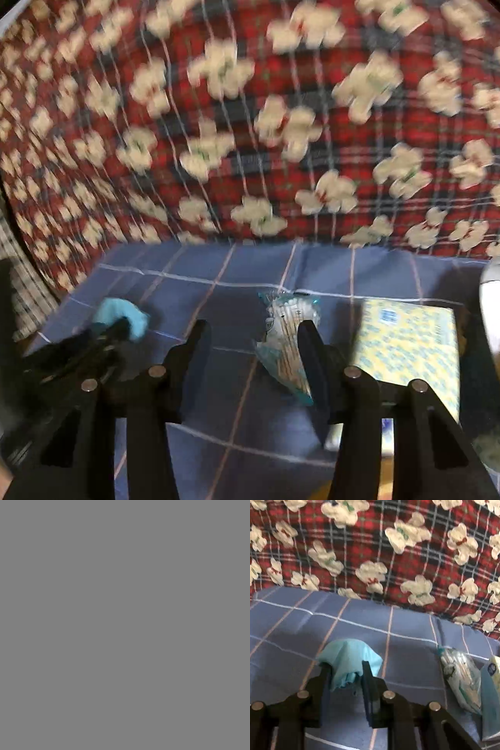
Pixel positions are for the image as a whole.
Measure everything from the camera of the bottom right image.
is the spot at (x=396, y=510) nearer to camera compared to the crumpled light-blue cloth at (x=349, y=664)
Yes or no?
No

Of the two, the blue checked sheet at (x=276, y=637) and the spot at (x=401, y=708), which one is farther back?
The more distant is the blue checked sheet at (x=276, y=637).

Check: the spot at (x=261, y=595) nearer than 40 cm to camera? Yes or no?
Yes

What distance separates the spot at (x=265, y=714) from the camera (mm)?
Around 52 mm.

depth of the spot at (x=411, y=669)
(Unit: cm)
Close to 20.4 cm.

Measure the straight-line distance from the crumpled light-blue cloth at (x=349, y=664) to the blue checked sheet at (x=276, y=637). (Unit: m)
It's about 0.154 m.

